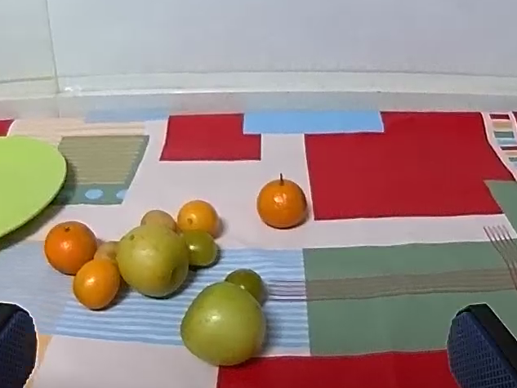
Looking from the bottom of the picture upward, is the big yellow-green fruit near (x=223, y=327) seen later than the green apple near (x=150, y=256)?
Answer: No
With pixel rows counted downward from the top edge, which has the smaller row number, the big yellow-green fruit near (x=223, y=327) or the green apple?
Answer: The green apple
